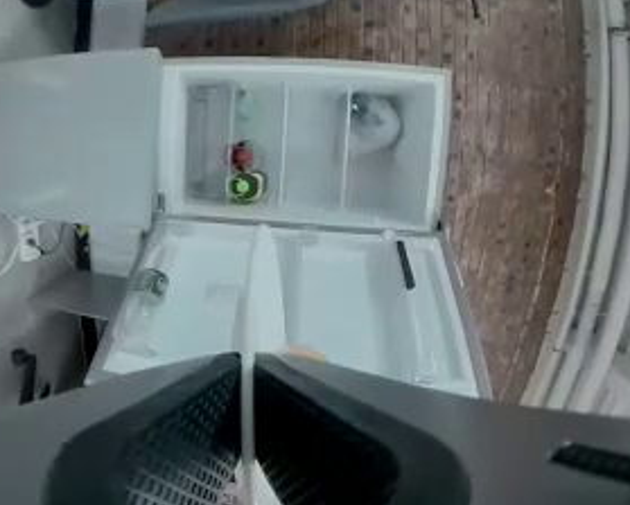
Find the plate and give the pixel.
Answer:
[249, 316]

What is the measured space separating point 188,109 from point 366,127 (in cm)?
61.9

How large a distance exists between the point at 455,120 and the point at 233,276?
4.088ft

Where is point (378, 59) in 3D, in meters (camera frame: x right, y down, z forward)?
(0.304, -0.829, 1.353)

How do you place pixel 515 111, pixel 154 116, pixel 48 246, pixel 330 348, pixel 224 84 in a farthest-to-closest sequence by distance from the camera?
pixel 515 111
pixel 48 246
pixel 224 84
pixel 154 116
pixel 330 348

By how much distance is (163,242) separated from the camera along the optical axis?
2.629 ft

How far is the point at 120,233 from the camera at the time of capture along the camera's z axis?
4.729ft

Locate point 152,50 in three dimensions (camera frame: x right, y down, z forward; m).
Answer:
(-0.423, -0.535, 0.734)

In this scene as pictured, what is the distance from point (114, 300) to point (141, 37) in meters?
1.20

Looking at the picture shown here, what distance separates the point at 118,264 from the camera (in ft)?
4.90

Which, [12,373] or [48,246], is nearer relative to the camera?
[12,373]

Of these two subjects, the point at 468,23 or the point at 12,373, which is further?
the point at 468,23

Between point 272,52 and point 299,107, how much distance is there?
0.32 metres

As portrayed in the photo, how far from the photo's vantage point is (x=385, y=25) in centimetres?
130.7

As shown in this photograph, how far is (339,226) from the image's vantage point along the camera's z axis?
93.3 centimetres

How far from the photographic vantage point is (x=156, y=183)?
0.90 m

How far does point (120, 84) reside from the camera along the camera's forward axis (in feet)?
2.47

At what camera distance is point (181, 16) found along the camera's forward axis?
841mm
